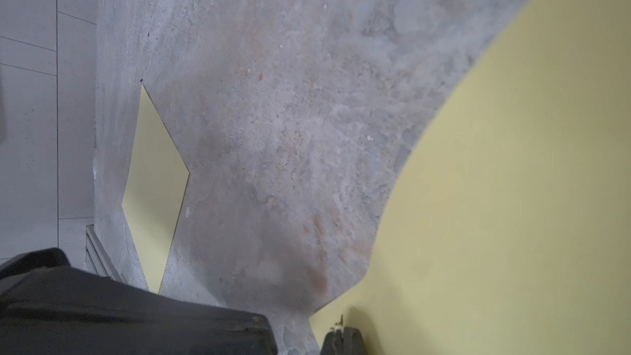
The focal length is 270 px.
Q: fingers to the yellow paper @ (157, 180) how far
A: Looks like 23.2 centimeters.
